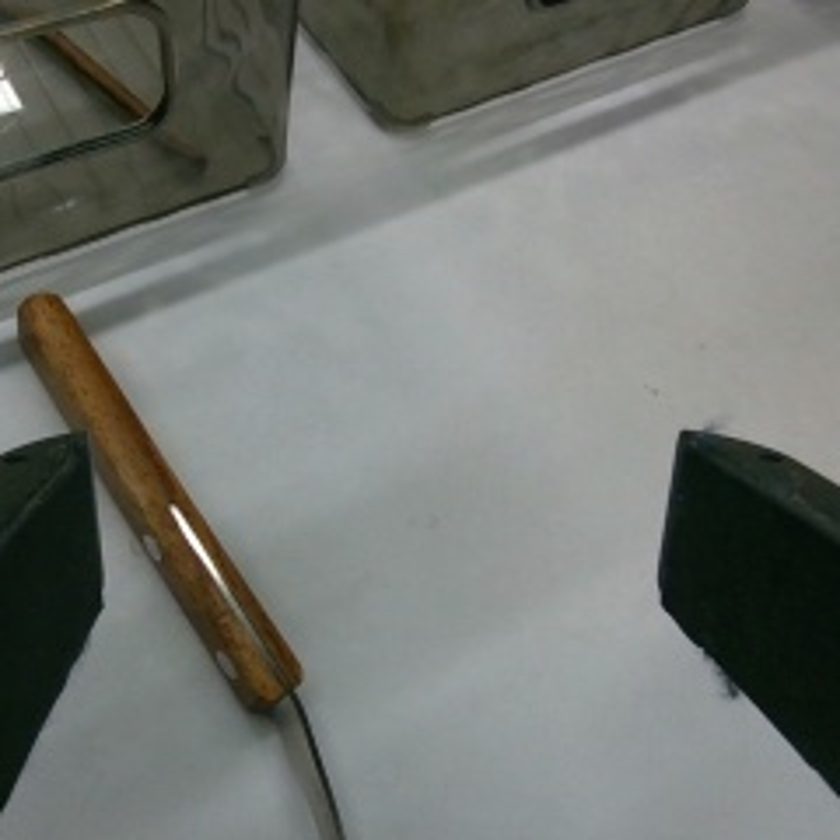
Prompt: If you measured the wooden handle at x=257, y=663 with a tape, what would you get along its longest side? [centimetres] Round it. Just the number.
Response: 10

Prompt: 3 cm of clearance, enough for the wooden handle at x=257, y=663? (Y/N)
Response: Y

